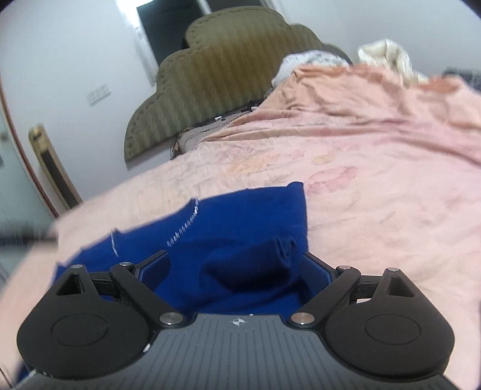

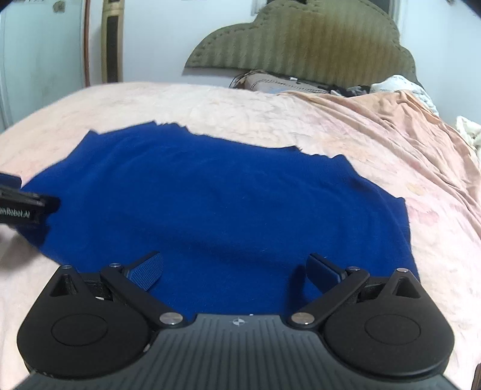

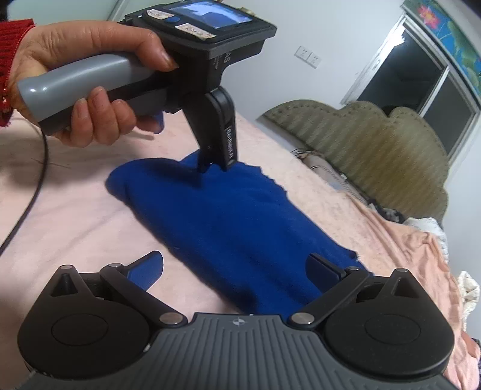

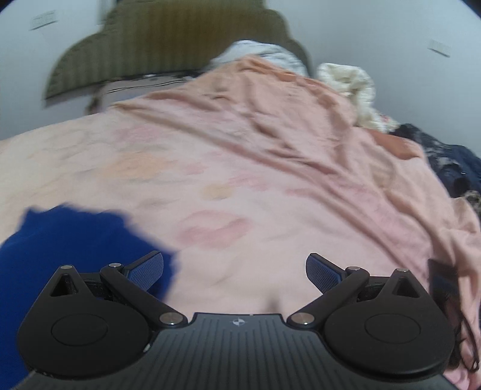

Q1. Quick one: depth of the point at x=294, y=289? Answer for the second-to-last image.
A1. 8.4 inches.

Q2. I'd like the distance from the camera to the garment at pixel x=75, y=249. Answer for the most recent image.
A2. 6.8 inches.

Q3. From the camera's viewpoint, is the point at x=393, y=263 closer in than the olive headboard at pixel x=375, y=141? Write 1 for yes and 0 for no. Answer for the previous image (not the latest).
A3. 1

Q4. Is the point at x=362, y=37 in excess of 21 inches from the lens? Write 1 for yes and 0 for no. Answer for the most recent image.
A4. 1

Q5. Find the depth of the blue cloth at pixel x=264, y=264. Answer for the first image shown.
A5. 6.9 inches.

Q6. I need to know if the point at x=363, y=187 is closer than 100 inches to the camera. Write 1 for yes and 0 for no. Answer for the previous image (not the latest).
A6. 1

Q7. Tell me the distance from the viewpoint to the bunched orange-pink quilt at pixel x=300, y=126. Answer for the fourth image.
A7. 18.3 inches.

